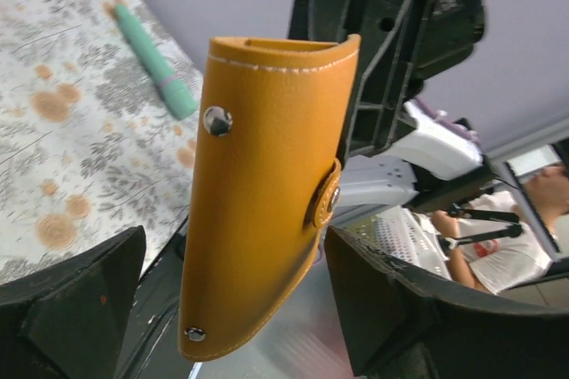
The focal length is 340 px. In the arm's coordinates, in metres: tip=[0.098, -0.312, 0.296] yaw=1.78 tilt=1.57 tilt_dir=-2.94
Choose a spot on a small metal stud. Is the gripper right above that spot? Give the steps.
Small metal stud: at (218, 120)
Spot straight below the gripper: (16, 354)
Gap right in the image ≈ -0.058 m, after correcting for the viewing angle (in raw pixels, the point is right of the landing spot)
Gap up in the image ≈ -0.019 m, after correcting for the viewing angle (in raw pixels, the point is above the landing spot)
Image right, in the arm's axes = (cos(yaw), sin(yaw)) = (cos(1.78), sin(1.78)) = (-0.208, 0.978)
Image up, in the arm's axes = (-sin(yaw), cos(yaw)) = (-0.978, -0.208)
Move = gap right × image right + gap up × image up = -0.058 × (-0.208, 0.978) + (-0.019) × (-0.978, -0.208) = (0.031, -0.053) m
New position = tip + move = (0.098, -0.312) + (0.031, -0.053) = (0.129, -0.365) m
Length of the move = √(0.031² + (-0.053)²) = 0.061 m
Lined up (within 0.02 m)? 0.061 ≥ 0.02, so no
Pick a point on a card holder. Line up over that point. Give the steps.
Card holder: at (278, 80)
Spot straight below the gripper: (16, 354)
Gap right in the image ≈ -0.055 m, after correcting for the viewing angle (in raw pixels, the point is right of the landing spot)
Gap up in the image ≈ -0.016 m, after correcting for the viewing angle (in raw pixels, the point is above the landing spot)
Image right, in the arm's axes = (cos(yaw), sin(yaw)) = (cos(1.78), sin(1.78)) = (-0.208, 0.978)
Image up, in the arm's axes = (-sin(yaw), cos(yaw)) = (-0.978, -0.208)
Move = gap right × image right + gap up × image up = -0.055 × (-0.208, 0.978) + (-0.016) × (-0.978, -0.208) = (0.027, -0.050) m
New position = tip + move = (0.098, -0.312) + (0.027, -0.050) = (0.125, -0.362) m
Length of the move = √(0.027² + (-0.050)²) = 0.057 m
Lined up before the move (within 0.02 m)? 0.057 ≥ 0.02, so no
